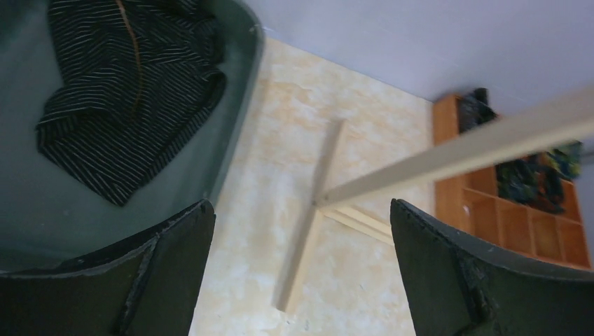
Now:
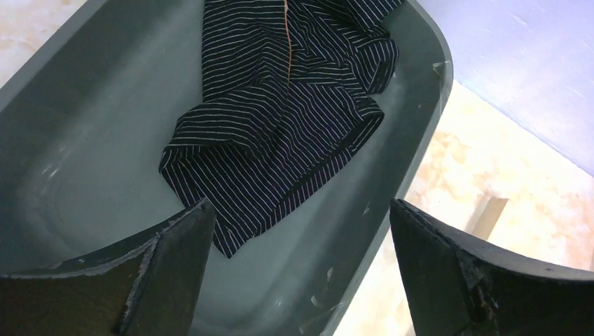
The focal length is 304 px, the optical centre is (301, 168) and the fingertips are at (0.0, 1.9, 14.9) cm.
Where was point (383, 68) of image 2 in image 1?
[215, 41]
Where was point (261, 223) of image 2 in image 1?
[144, 175]
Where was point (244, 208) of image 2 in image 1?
[125, 167]
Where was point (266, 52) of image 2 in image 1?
[110, 43]
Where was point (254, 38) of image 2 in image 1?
[99, 36]
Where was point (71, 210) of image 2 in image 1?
out of view
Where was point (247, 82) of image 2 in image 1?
[98, 67]
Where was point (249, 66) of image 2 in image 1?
[99, 57]
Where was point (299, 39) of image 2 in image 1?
[141, 32]
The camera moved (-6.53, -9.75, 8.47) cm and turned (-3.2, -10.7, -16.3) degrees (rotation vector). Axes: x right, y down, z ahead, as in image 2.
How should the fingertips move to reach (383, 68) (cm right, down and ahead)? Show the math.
In image 1: (215, 41)
Lens distortion: small
Corrected for the turn = (215, 41) rotated by (3.2, 10.7, 16.3) degrees = (313, 13)
Disparity in x = 313 − 383 = -70 px
Pixels from centre = 313 − 301 = 12 px
Depth = (focal length × move right − pixels from centre × move ahead) / disparity = (304 × (-6.53) − 12 × 8.47) / (-70) = (-1985.12 − 101.64) / (-70) = -2086.76 / (-70) = 29.8 cm
Right of the camera = (x − centre x) × depth / focal length = (383 − 301) × 29.8 / 304 = 8.0 cm
Down from the camera = (y − centre y) × depth / focal length = (68 − 168) × 29.8 / 304 = -9.8 cm
From the fingertips = (right, down, depth) − fingertips = (8.0, -9.8, 29.8) − (0.0, 1.9, 14.9) = (8.0, -11.7, 14.9) cm
Is that point where the fingertips would close? no
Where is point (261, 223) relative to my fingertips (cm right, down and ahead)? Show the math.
In image 1: (144, 175)
Lens distortion: small
Corrected for the turn = (144, 175) rotated by (3.2, 10.7, 16.3) degrees = (215, 125)
Disparity in y = 125 − 223 = -98 px
Pixels from centre = 125 − 168 = -43 px
Depth = (focal length × move down − pixels from centre × move ahead) / disparity = (304 × (-9.75) − (-43) × 8.47) / (-98) = (-2964 − (-364.21)) / (-98) = -2599.79 / (-98) = 26.5 cm
Right of the camera = (x − centre x) × depth / focal length = (261 − 301) × 26.5 / 304 = -3.5 cm
Down from the camera = (y − centre y) × depth / focal length = (223 − 168) × 26.5 / 304 = 4.8 cm
From the fingertips = (right, down, depth) − fingertips = (-3.5, 4.8, 26.5) − (0.0, 1.9, 14.9) = (-3.5, 2.9, 11.6) cm
Is that point where the fingertips would close? no
